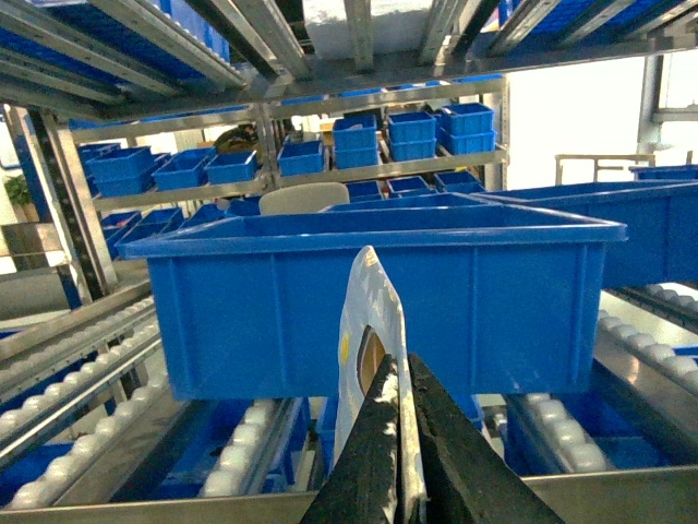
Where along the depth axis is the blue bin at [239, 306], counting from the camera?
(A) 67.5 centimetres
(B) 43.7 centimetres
B
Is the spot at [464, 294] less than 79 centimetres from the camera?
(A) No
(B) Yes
B
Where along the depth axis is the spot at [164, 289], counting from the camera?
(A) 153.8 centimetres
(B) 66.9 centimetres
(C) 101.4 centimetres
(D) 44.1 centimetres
D
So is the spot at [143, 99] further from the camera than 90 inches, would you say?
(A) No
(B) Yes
A
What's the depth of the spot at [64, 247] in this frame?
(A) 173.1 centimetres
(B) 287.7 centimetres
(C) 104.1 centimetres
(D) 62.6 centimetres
C
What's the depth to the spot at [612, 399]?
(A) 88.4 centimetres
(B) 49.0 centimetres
B
